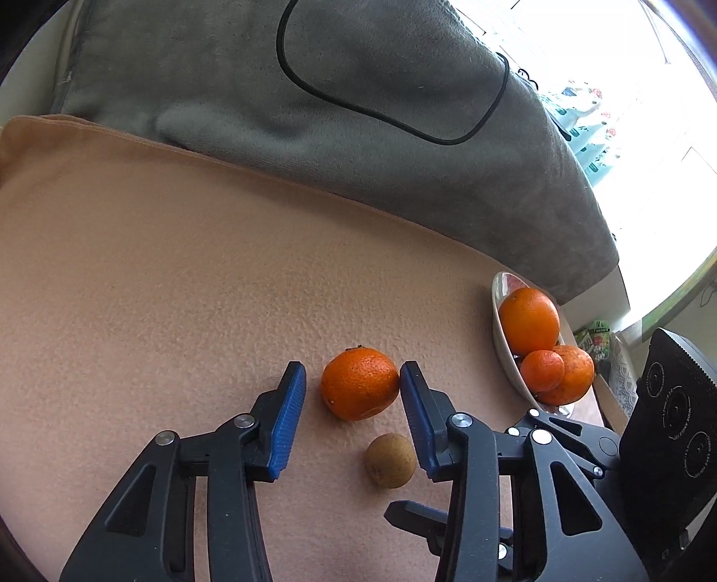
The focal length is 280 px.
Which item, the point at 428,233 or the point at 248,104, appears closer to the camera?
the point at 248,104

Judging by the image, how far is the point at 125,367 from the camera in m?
0.084

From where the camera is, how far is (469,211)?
230mm

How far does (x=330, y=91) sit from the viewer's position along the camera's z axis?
14.0 centimetres

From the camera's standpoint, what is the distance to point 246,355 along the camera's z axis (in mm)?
120

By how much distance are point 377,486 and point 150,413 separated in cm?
11.0

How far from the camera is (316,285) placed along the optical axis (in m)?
0.165

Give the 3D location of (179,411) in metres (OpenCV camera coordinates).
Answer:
(-0.071, 0.047, 0.089)

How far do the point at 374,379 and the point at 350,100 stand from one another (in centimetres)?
16.8

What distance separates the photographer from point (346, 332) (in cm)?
15.7

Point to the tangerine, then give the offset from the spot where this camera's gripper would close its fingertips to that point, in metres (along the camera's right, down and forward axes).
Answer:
(360, 383), offset (0.003, 0.001, -0.019)

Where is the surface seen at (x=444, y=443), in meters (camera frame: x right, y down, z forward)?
(0.027, 0.044, 0.071)

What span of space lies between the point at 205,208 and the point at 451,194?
18.7cm

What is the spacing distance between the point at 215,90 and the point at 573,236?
17.36 inches

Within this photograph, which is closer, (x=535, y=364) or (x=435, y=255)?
(x=535, y=364)

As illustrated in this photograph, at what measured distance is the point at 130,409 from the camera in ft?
0.251

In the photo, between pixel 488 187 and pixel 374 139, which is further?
pixel 488 187

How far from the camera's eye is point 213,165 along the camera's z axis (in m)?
0.167
